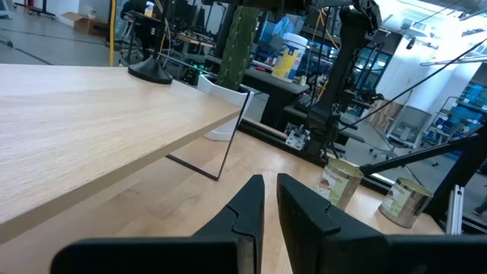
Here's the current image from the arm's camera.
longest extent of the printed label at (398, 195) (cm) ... 6.3
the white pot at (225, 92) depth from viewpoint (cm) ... 57.1
